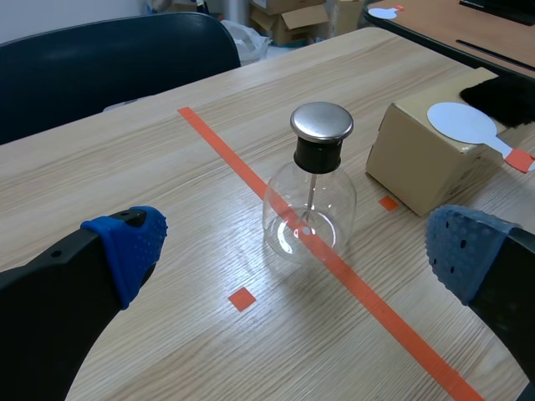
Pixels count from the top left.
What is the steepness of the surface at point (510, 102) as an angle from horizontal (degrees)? 10
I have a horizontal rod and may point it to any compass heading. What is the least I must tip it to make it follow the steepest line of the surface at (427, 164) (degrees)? 89
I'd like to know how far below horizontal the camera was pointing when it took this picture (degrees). 50
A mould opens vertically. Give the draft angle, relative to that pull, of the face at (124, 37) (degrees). 54
